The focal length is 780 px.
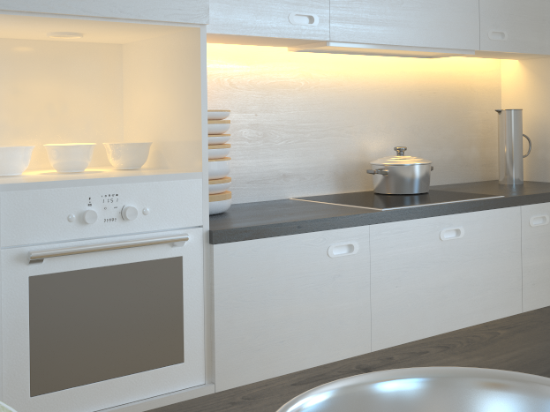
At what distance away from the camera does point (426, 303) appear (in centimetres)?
283

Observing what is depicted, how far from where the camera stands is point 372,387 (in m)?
0.98

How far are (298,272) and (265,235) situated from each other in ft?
0.58

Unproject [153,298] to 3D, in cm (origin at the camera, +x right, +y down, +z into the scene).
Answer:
(-34, 25, 225)

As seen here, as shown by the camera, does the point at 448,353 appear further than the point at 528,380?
Yes

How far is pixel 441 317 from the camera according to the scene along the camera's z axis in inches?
113

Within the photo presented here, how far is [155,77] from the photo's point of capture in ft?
8.26

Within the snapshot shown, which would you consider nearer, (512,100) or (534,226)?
(534,226)

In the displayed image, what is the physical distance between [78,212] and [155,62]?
64 centimetres

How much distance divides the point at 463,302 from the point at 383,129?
2.90ft

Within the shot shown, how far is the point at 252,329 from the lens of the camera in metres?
2.42

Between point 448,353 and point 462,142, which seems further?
point 462,142

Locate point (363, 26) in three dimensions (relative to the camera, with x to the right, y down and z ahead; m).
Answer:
(0.32, -0.66, 2.82)

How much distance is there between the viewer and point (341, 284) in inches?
102

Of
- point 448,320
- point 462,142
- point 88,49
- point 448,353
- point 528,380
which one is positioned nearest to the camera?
point 528,380

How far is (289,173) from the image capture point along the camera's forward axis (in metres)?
3.17

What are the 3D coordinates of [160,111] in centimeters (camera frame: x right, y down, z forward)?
(-36, -30, 251)

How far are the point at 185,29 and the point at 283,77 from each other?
869mm

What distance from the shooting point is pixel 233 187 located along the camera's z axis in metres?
3.03

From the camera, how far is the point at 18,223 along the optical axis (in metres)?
2.03

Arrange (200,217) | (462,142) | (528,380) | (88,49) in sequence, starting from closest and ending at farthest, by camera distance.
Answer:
(528,380), (200,217), (88,49), (462,142)

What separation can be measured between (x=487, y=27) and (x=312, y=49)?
80 centimetres

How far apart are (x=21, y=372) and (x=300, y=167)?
4.79 feet
